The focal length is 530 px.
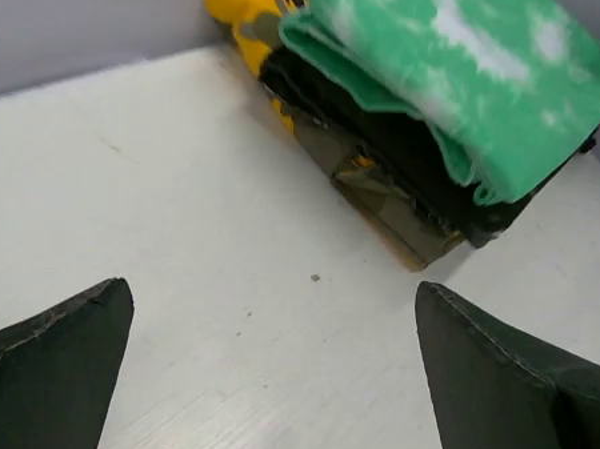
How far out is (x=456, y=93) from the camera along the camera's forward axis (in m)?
0.327

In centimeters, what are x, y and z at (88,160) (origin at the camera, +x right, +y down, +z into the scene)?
(-14.6, -4.4, 35.9)

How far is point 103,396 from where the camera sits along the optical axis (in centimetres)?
13.0

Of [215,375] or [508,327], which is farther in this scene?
[215,375]

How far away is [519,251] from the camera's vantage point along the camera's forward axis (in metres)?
0.461

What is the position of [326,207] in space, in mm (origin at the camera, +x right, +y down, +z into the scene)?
(20, -13, 410)

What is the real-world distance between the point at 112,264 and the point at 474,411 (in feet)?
0.876

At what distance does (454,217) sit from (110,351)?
0.831ft

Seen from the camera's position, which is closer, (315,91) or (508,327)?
(508,327)

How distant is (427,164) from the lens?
0.351m

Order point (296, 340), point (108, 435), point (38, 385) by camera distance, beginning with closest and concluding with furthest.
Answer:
1. point (38, 385)
2. point (108, 435)
3. point (296, 340)

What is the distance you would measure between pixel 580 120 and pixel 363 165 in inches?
6.77

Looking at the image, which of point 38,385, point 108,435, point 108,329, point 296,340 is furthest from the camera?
point 296,340

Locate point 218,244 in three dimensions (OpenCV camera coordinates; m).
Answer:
(-0.056, 0.014, 0.357)

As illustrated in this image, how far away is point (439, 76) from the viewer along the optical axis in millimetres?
329

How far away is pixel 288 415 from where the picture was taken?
30.7 cm

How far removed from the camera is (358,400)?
328 mm

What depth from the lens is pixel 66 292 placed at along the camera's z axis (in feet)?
0.993

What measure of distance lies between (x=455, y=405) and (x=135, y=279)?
0.817ft

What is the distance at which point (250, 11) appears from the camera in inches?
16.38

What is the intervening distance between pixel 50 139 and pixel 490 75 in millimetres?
306

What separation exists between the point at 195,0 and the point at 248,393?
0.984 ft

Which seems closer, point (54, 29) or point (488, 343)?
point (488, 343)
